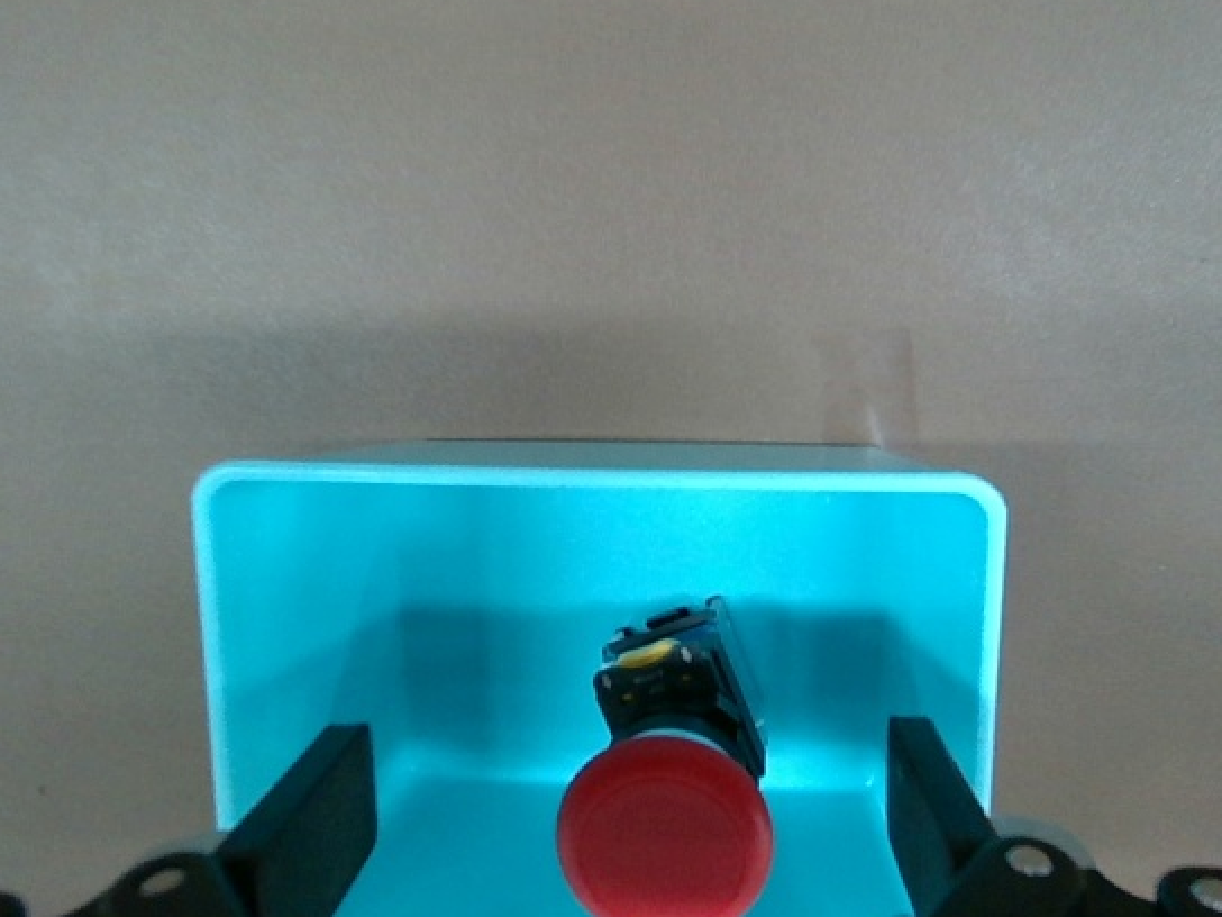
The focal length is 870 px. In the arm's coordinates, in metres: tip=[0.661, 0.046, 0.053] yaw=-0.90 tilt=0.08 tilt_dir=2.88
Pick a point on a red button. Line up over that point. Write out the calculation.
Red button: pixel (663, 843)
Spot straight below the gripper: (635, 741)
Gap right in the image ≈ 0.007 m
Gap up in the image ≈ -0.008 m
Image right, in the arm's axes = (cos(yaw), sin(yaw)) = (cos(-0.90), sin(-0.90)) = (0.622, -0.783)
Image up, in the arm's axes = (-sin(yaw), cos(yaw)) = (0.783, 0.622)
Move = gap right × image right + gap up × image up = 0.007 × (0.622, -0.783) + (-0.008) × (0.783, 0.622) = (-0.002, -0.010) m
Goal = tip + move = (0.661, 0.046) + (-0.002, -0.010) = (0.659, 0.036) m
Distance to move = √((-0.002)² + (-0.010)²) = 0.010 m
Already lined up (within 0.02 m)? 0.010 < 0.02, so yes
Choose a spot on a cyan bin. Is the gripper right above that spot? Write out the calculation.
Cyan bin: pixel (257, 603)
Spot straight below the gripper: (635, 741)
Gap right in the image ≈ -0.074 m
Gap up in the image ≈ 0.026 m
Image right, in the arm's axes = (cos(yaw), sin(yaw)) = (cos(-0.90), sin(-0.90)) = (0.622, -0.783)
Image up, in the arm's axes = (-sin(yaw), cos(yaw)) = (0.783, 0.622)
Move = gap right × image right + gap up × image up = -0.074 × (0.622, -0.783) + 0.026 × (0.783, 0.622) = (-0.026, 0.074) m
Goal = tip + move = (0.661, 0.046) + (-0.026, 0.074) = (0.635, 0.120) m
Distance to move = √((-0.026)² + 0.074²) = 0.078 m
Lined up (within 0.02 m)? 0.078 ≥ 0.02, so no
